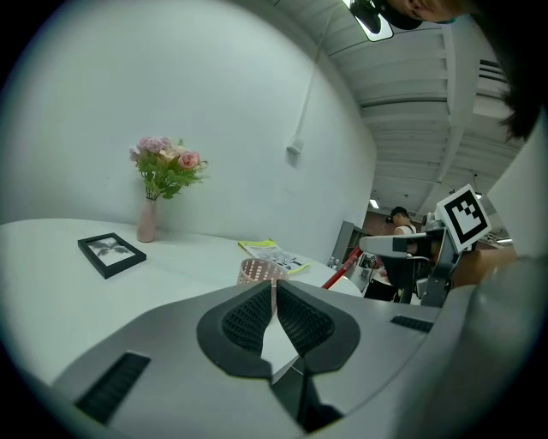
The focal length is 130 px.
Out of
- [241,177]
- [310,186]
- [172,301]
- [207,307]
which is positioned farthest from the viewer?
[310,186]

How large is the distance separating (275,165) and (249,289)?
69.6cm

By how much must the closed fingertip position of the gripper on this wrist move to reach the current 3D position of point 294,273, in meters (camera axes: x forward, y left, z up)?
(0.325, -0.066, -0.136)

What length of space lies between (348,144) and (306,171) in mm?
788

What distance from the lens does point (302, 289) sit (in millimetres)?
87

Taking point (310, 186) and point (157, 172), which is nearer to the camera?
point (157, 172)

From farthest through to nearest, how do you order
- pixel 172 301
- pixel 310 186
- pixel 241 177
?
1. pixel 310 186
2. pixel 241 177
3. pixel 172 301

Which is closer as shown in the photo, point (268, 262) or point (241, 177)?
point (268, 262)

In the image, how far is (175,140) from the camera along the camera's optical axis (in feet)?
1.26

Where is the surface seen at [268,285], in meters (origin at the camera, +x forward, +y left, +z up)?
(0.099, 0.004, -0.054)

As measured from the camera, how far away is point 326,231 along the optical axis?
48.07 inches

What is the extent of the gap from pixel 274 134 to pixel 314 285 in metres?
0.74

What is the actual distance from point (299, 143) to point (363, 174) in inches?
57.58

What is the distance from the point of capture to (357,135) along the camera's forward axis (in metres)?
1.27

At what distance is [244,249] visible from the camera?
525 millimetres

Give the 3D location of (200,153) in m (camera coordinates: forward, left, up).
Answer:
(0.459, 0.301, 0.270)

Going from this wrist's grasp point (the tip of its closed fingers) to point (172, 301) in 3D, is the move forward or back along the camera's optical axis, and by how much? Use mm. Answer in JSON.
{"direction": "forward", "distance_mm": 65}

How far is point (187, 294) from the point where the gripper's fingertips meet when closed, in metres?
0.23

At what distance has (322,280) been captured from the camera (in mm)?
449

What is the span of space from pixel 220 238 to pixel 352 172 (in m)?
1.53

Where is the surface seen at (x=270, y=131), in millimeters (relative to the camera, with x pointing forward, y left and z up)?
(616, 20, 470)

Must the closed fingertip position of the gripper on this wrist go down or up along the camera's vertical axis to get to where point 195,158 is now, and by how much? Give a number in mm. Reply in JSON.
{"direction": "up", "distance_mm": 221}

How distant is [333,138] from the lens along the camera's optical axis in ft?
3.19

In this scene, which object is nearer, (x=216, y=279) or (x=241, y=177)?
(x=216, y=279)

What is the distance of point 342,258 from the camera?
54.21 inches

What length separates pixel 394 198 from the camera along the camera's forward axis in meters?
3.49

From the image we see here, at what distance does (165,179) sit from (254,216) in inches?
17.75
